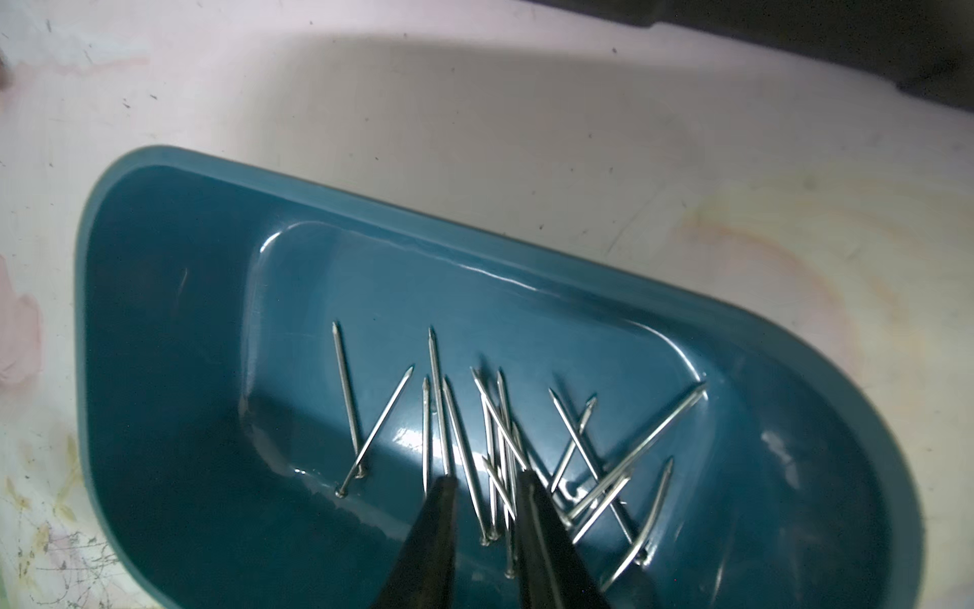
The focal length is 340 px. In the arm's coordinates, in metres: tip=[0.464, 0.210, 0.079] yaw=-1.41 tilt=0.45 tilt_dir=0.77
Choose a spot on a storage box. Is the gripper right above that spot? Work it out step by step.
Storage box: at (158, 316)
Going straight down, the gripper lands at: (518, 411)
Error right in the image: about -0.148 m
Error up in the image: about 0.037 m
Image right, in the arm's axes = (cos(yaw), sin(yaw)) = (cos(-1.41), sin(-1.41)) = (0.160, -0.987)
Image up, in the arm's axes = (-sin(yaw), cos(yaw)) = (0.987, 0.160)
Move = error right * image right + error up * image up = -0.148 * (0.160, -0.987) + 0.037 * (0.987, 0.160) = (0.013, 0.152) m
New position = tip + move = (0.464, 0.210) + (0.013, 0.152) = (0.477, 0.362) m
Length of the move = sqrt(0.013^2 + 0.152^2) = 0.153 m
Lined up (within 0.02 m)? 0.153 >= 0.02, so no
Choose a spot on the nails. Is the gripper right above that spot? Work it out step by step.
Nails: at (501, 438)
Going straight down, the gripper lands at: (518, 411)
Error right in the image: about -0.008 m
Error up in the image: about -0.012 m
Image right, in the arm's axes = (cos(yaw), sin(yaw)) = (cos(-1.41), sin(-1.41)) = (0.160, -0.987)
Image up, in the arm's axes = (-sin(yaw), cos(yaw)) = (0.987, 0.160)
Move = error right * image right + error up * image up = -0.008 * (0.160, -0.987) + (-0.012) * (0.987, 0.160) = (-0.013, 0.006) m
New position = tip + move = (0.464, 0.210) + (-0.013, 0.006) = (0.451, 0.216) m
Length of the move = sqrt((-0.013)^2 + 0.006^2) = 0.014 m
Lined up (within 0.02 m)? 0.014 < 0.02, so yes
